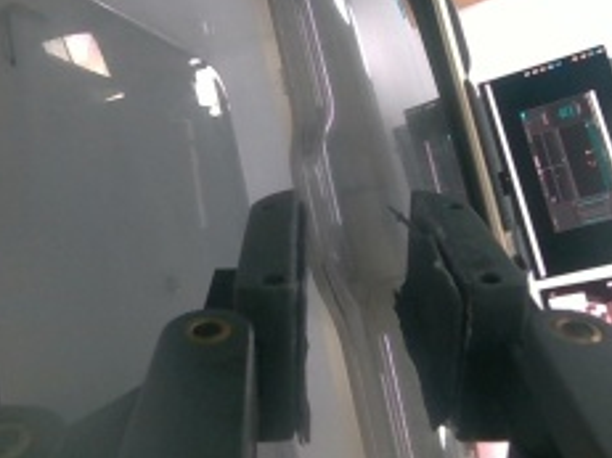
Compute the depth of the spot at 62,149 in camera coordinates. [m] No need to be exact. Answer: Around 0.19 m.
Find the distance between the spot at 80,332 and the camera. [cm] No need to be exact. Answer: Around 18 cm.
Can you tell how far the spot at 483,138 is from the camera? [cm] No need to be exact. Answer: Around 168 cm.
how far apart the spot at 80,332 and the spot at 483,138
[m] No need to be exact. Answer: Around 1.64 m.
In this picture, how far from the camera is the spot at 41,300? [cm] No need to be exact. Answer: Around 16 cm.
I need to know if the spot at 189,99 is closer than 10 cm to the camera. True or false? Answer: False.
